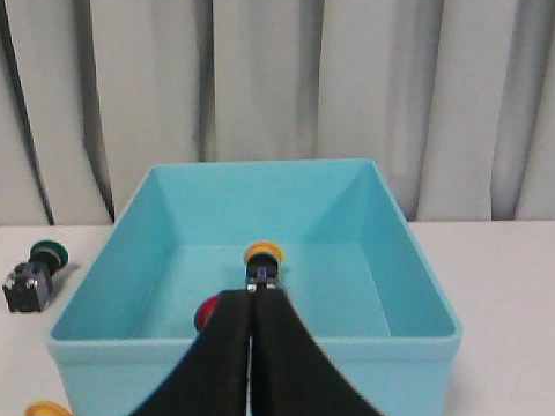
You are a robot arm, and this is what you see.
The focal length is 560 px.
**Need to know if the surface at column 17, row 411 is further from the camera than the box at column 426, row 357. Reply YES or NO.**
YES

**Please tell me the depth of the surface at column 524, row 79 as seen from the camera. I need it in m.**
0.618 metres

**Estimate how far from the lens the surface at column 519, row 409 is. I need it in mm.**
419 millimetres

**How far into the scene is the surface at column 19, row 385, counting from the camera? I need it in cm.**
44.9 centimetres

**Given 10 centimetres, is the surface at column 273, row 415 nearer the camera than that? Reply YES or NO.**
YES

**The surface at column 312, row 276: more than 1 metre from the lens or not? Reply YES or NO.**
NO

